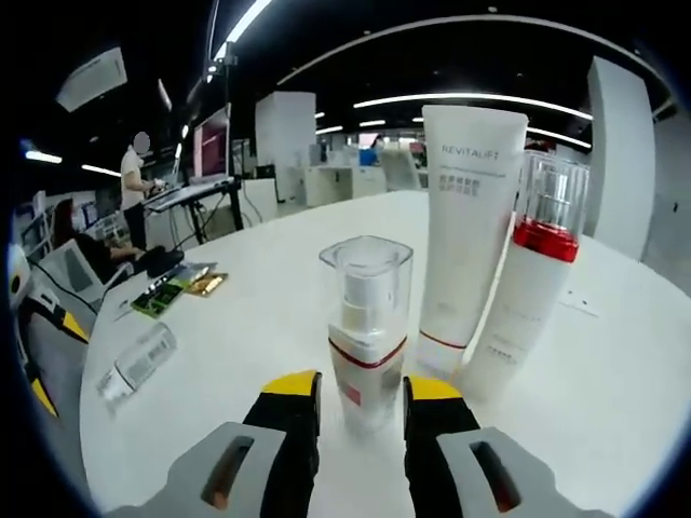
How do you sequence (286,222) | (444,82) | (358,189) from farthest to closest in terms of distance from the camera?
(444,82), (358,189), (286,222)

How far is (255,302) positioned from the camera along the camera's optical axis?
25.7 cm

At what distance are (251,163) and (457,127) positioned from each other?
193.28 inches

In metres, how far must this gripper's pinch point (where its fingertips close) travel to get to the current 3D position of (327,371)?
0.06

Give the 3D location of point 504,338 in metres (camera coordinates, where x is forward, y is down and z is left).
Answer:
(0.108, 0.039, -0.083)

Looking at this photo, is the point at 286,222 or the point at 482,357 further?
the point at 286,222

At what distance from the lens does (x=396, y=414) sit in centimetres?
13.6

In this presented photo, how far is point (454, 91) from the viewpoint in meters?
3.18

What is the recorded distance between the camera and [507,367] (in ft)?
0.37

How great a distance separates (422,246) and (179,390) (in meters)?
0.41

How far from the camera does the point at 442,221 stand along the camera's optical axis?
0.392ft

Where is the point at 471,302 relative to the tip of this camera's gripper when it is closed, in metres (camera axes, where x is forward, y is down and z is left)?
(0.001, -0.036, -0.058)

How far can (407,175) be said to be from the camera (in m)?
1.69

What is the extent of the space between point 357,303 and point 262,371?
139 millimetres

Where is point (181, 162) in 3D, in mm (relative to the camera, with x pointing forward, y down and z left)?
(945, -654, 1070)

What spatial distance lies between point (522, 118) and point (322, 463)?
0.739ft

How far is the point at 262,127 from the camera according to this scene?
3480mm

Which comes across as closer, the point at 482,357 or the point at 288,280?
the point at 482,357

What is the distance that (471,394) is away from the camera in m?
0.14

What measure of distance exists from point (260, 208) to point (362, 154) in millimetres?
1588

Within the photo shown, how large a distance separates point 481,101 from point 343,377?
5370 mm

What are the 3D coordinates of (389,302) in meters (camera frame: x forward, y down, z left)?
(0.086, 0.012, -0.011)

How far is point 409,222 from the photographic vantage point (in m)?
0.52

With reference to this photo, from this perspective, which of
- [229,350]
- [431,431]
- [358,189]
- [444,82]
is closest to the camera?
[431,431]

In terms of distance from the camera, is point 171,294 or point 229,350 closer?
point 229,350

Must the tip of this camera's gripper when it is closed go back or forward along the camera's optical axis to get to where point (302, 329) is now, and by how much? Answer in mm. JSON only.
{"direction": "forward", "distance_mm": 90}

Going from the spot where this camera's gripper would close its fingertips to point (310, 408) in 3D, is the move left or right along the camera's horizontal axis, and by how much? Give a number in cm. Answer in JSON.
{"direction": "left", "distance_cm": 2.9}
